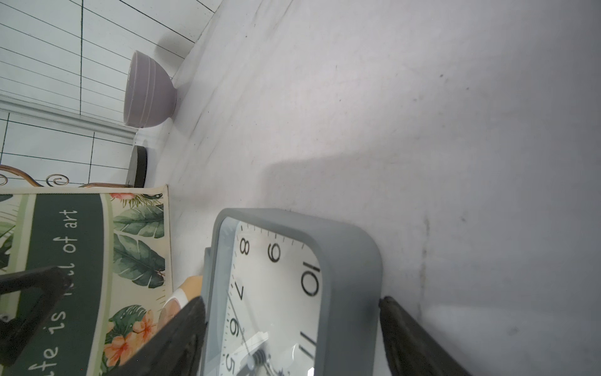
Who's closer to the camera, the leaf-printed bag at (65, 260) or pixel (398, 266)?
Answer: pixel (398, 266)
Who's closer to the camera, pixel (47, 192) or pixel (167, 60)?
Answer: pixel (47, 192)
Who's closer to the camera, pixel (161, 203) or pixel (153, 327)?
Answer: pixel (153, 327)
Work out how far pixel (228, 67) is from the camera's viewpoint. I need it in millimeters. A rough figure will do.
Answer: 239
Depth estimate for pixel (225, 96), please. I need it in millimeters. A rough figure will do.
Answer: 237
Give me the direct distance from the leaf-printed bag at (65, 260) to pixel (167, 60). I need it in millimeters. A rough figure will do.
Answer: 353
